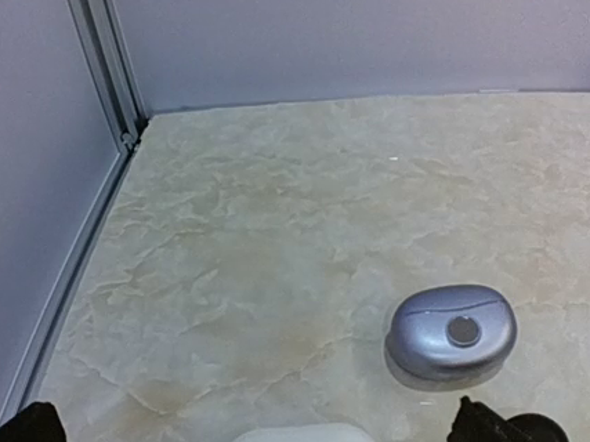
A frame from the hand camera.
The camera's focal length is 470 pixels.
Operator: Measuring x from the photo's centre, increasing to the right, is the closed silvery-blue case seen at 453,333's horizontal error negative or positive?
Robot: Positive
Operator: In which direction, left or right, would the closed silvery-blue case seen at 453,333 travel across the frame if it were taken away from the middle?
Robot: Right
